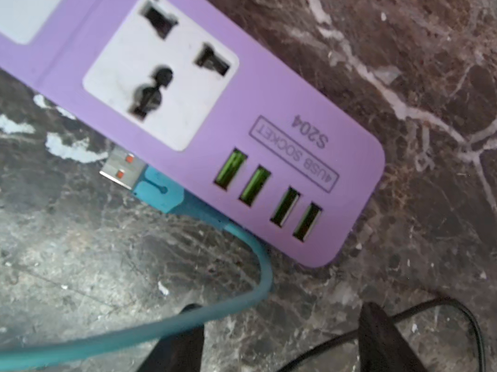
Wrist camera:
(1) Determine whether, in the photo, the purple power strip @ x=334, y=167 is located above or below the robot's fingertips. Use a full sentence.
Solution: The purple power strip @ x=334, y=167 appears above the robot's fingertips in the photo.
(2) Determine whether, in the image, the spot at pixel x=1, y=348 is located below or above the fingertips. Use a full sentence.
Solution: The spot at pixel x=1, y=348 appears below the fingertips in the image.
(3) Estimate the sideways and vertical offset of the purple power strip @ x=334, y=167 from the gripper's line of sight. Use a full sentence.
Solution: Before approaching the purple power strip, the arm must first move 0.018 metres to the right and 0.032 metres up.
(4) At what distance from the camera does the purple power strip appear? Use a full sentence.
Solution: The purple power strip sits 0.108 metres from the camera.
